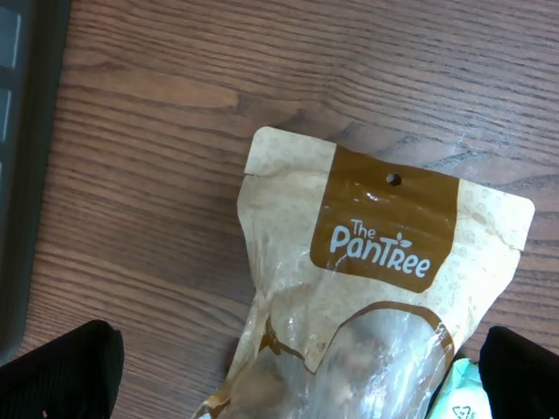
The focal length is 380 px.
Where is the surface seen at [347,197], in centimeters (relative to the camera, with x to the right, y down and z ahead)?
(3.4, -0.6, 18.5)

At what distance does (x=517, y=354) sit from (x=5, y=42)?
23.2cm

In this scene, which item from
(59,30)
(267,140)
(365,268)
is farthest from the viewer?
(59,30)

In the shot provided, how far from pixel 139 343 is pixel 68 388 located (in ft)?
0.601

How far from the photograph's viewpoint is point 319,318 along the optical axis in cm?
18.0

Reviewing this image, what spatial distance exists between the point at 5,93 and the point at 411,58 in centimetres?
20.5

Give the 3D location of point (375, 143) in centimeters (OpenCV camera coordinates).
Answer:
(5.3, -3.6, 20.7)

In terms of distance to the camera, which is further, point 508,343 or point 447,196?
point 447,196

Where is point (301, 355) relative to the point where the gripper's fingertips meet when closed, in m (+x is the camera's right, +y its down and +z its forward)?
(0.007, 0.036, 0.086)

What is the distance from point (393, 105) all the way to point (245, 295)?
0.140 metres

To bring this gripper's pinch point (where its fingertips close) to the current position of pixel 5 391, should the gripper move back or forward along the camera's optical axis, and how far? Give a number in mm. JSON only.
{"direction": "back", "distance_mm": 31}

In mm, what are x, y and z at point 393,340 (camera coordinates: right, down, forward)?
(60, 69, 196)

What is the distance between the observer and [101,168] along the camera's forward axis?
0.785 ft

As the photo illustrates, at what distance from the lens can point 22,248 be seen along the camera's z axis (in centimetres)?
23.8

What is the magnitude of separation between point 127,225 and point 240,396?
12.3 centimetres

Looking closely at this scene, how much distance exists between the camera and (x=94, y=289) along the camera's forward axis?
0.251 m

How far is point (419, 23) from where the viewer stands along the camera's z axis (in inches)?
7.72

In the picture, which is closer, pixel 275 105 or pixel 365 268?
pixel 365 268

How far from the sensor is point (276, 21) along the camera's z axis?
0.688 ft

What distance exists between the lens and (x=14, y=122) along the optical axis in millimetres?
200

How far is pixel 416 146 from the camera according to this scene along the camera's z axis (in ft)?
0.667

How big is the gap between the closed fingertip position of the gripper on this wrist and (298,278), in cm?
8.7

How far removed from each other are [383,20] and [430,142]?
70 millimetres

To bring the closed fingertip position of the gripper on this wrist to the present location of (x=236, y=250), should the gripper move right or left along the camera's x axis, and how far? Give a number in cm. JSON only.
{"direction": "left", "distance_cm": 2.9}

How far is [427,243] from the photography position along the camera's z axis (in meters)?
0.182

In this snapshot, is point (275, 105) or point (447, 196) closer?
point (447, 196)

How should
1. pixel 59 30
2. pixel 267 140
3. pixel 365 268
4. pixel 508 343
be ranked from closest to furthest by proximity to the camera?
1. pixel 508 343
2. pixel 365 268
3. pixel 267 140
4. pixel 59 30
